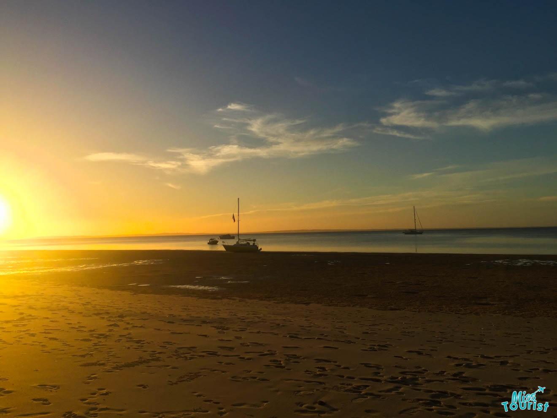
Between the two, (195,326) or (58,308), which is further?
(58,308)

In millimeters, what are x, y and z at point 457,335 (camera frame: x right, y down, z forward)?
(4993, 3535, 10500)

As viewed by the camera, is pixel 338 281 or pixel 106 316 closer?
pixel 106 316

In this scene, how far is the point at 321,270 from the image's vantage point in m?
31.3

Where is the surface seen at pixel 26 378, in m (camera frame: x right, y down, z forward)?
(-4.59, 3.10, 6.88)

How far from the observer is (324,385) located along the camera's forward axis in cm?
667

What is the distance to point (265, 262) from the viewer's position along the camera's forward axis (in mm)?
40438

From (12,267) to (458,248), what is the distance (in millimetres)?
65676

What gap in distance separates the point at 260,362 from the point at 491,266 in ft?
98.3

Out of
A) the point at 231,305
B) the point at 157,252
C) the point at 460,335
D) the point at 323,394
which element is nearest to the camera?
the point at 323,394

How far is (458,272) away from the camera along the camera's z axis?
1086 inches

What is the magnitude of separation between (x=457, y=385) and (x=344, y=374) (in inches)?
78.1

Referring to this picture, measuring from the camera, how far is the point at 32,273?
32.7m

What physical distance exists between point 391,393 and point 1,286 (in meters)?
24.3

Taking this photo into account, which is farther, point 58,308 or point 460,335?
point 58,308

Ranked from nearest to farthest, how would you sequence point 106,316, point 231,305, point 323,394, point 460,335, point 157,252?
1. point 323,394
2. point 460,335
3. point 106,316
4. point 231,305
5. point 157,252

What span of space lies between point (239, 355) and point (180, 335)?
8.48 ft

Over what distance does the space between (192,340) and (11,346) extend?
423 centimetres

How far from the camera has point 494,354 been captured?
28.2 ft

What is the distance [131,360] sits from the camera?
8.02m

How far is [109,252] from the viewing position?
65438 mm

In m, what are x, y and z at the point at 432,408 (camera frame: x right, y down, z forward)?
(2.35, 3.03, 5.73)

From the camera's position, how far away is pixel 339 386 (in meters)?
6.62
